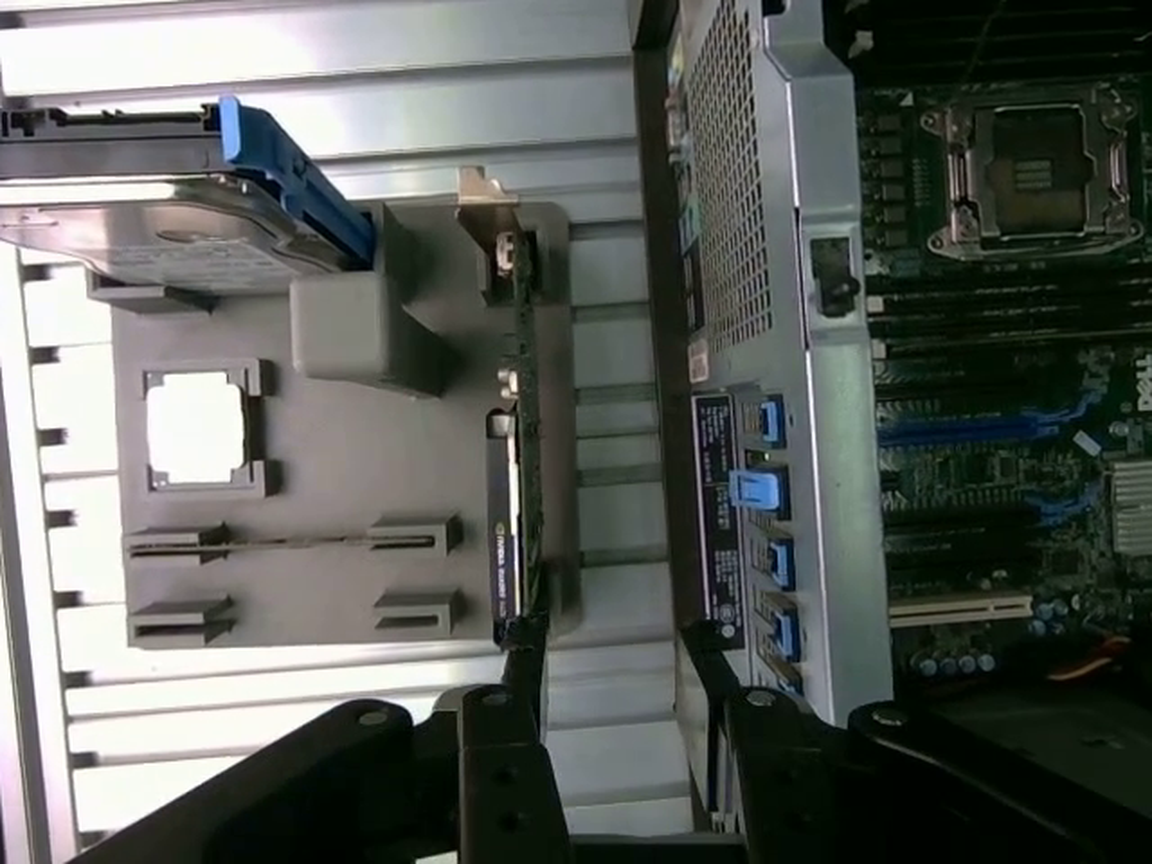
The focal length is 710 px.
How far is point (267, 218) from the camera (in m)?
0.211
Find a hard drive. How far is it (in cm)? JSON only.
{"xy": [206, 198], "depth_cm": 19.3}
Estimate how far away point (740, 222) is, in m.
0.223
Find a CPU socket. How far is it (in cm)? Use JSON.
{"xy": [1034, 161], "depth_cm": 32.0}
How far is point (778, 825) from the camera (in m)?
0.076
